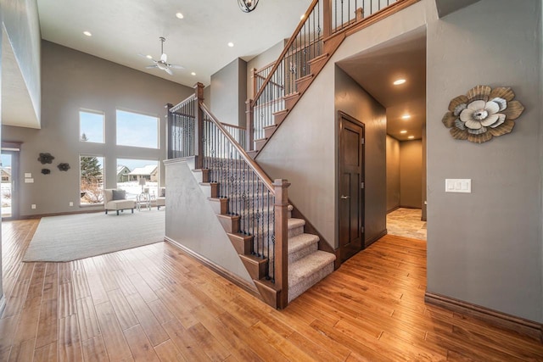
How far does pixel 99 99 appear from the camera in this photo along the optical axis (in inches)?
311

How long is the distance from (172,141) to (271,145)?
6.28 ft

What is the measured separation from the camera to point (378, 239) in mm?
4219

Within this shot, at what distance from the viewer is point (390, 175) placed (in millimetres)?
7570

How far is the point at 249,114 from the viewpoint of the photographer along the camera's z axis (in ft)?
13.5

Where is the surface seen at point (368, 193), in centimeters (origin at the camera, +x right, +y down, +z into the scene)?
(180, 24, 384)

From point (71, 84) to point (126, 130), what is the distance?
83.9 inches

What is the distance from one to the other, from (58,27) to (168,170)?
6724mm

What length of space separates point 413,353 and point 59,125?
10.5m

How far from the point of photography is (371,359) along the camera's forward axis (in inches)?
57.4

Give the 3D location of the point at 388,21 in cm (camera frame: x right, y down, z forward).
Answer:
(137, -188, 244)

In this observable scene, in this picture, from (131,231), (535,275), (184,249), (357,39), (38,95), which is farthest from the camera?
(38,95)

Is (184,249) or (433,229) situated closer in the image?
(433,229)

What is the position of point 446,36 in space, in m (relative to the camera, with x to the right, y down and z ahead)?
(1.71, -1.42, 2.03)

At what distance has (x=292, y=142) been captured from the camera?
3350 millimetres

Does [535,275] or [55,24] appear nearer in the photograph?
[535,275]

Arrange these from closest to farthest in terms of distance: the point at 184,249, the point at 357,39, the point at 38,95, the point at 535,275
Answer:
the point at 535,275 < the point at 357,39 < the point at 184,249 < the point at 38,95

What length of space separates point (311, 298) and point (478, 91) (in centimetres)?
252

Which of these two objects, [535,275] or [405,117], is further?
[405,117]

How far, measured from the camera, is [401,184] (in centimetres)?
853

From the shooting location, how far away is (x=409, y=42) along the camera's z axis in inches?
95.3

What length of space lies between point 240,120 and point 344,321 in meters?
6.58

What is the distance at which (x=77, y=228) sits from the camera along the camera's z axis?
202 inches
